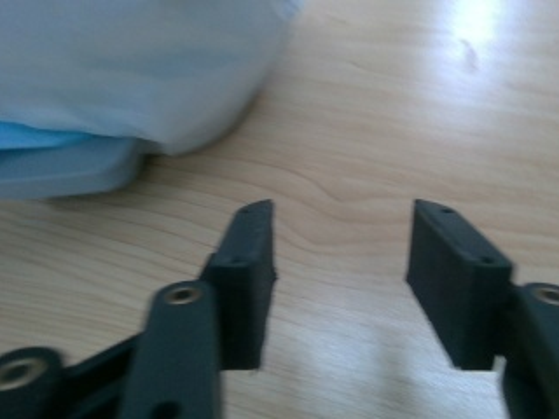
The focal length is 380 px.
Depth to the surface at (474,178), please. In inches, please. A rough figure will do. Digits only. 7
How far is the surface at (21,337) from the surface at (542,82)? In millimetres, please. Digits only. 278
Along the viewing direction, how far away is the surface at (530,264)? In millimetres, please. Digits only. 140
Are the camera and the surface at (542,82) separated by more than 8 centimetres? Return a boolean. True
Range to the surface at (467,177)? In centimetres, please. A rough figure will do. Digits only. 17
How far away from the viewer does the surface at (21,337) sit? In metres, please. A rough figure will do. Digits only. 0.15
